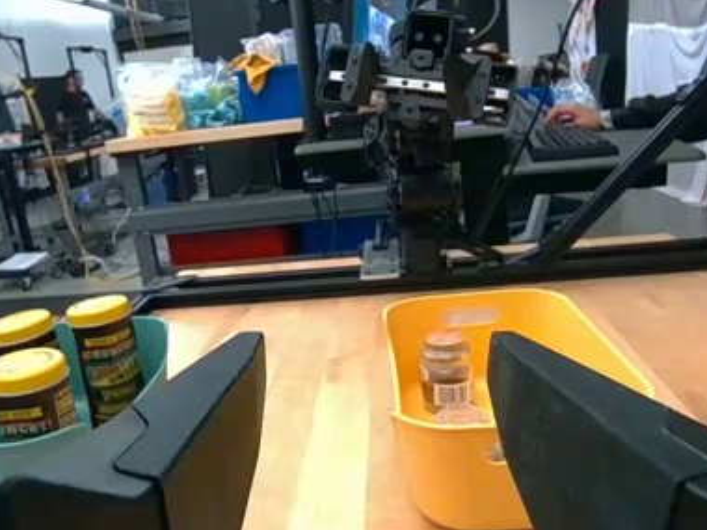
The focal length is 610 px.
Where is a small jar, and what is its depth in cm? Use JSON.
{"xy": [447, 376], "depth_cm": 45.6}
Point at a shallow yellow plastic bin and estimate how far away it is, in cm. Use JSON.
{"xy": [464, 488], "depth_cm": 32.6}
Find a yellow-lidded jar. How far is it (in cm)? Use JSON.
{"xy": [25, 376], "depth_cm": 36.4}
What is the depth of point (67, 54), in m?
4.797
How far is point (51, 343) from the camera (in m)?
0.470
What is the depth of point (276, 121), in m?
2.376
